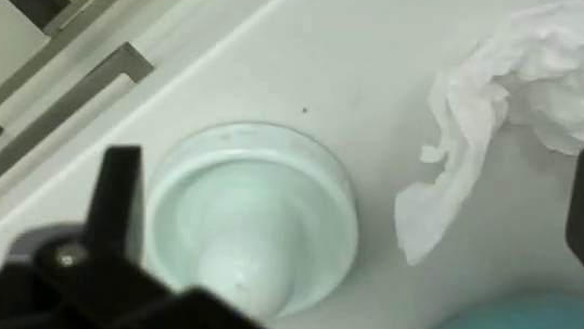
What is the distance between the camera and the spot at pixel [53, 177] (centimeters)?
38.0 cm

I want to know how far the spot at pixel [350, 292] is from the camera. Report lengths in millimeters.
413 mm

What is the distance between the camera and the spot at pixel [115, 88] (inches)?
17.9 in

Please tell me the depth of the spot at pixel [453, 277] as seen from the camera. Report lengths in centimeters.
40.9 cm

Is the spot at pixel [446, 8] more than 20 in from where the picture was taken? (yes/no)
no

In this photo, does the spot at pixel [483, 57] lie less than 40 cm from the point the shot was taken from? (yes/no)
yes

